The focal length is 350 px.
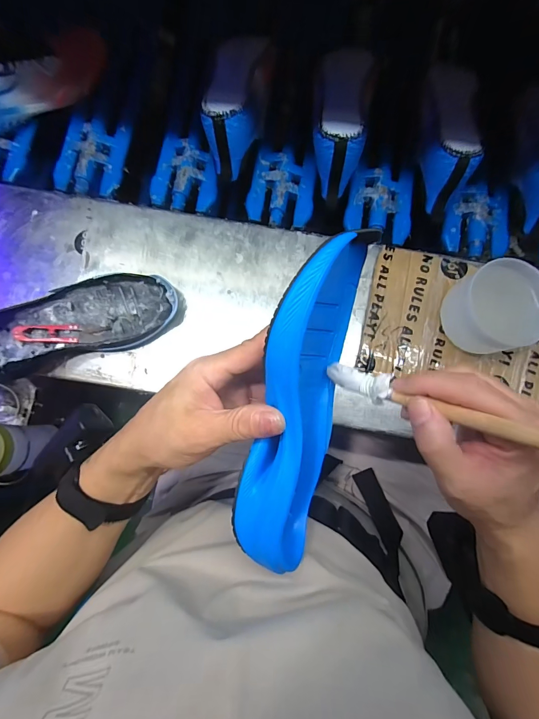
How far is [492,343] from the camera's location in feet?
1.208

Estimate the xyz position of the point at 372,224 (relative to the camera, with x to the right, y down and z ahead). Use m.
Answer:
(0.146, -0.192, 0.496)

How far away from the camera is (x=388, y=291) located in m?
0.436

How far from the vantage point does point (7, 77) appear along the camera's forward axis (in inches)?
18.02

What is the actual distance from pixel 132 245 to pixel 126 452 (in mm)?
300

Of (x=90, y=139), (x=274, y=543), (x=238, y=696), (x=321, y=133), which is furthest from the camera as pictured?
(x=90, y=139)

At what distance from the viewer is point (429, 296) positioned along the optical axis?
1.428 feet

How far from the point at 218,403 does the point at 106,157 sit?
45.8 cm

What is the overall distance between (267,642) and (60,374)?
37.4 centimetres

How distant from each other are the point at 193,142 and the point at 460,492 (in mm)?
549

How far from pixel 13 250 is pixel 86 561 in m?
0.393

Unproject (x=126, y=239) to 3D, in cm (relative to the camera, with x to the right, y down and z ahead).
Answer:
(-18.6, -15.6, 45.3)

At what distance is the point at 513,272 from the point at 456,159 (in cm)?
15.7

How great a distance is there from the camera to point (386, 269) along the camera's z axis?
44.1 cm

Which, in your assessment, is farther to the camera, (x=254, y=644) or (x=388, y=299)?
(x=388, y=299)

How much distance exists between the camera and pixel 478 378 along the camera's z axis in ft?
0.678

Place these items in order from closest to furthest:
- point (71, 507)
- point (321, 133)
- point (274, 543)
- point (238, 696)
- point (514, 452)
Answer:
point (238, 696) → point (514, 452) → point (274, 543) → point (71, 507) → point (321, 133)

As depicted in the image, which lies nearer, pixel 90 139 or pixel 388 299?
pixel 388 299

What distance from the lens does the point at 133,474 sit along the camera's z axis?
272 millimetres

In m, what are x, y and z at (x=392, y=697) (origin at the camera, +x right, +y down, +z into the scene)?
(0.073, 0.201, 0.207)

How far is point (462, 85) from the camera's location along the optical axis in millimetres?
475

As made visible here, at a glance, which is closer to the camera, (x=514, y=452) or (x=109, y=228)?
(x=514, y=452)

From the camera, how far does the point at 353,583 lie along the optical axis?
0.946 feet
